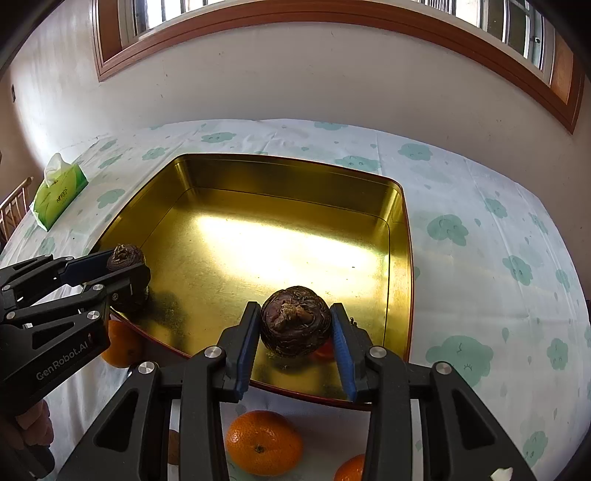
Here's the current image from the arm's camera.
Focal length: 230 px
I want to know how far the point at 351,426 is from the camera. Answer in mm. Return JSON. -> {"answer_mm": 109}
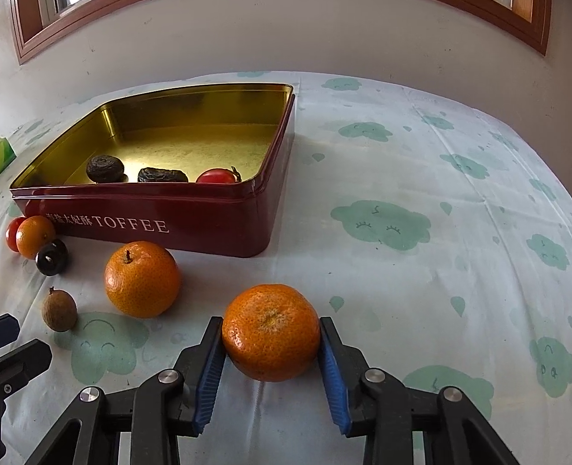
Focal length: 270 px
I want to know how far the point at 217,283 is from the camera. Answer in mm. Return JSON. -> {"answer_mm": 143}
